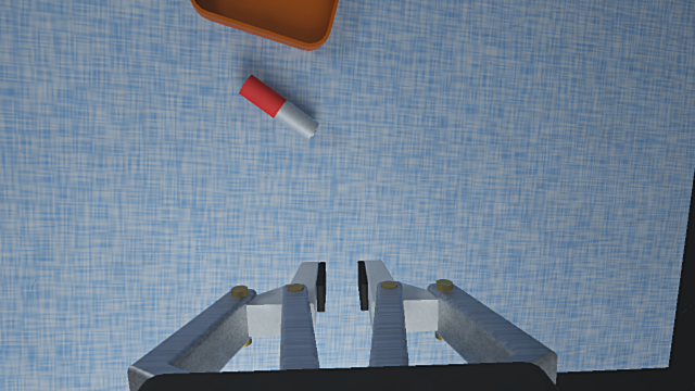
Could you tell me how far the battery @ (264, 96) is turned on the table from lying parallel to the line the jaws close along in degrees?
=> 37°
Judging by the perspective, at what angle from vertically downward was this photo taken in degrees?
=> 12°
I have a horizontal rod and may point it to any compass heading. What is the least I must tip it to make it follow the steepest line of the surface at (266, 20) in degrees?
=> 0°
